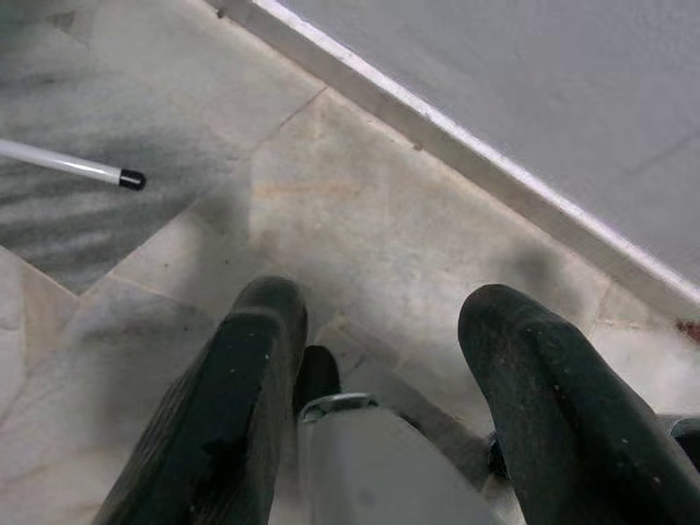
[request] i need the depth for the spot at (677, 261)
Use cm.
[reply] 60.4
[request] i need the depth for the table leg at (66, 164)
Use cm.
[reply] 57.5
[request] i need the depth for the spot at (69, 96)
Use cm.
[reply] 65.2
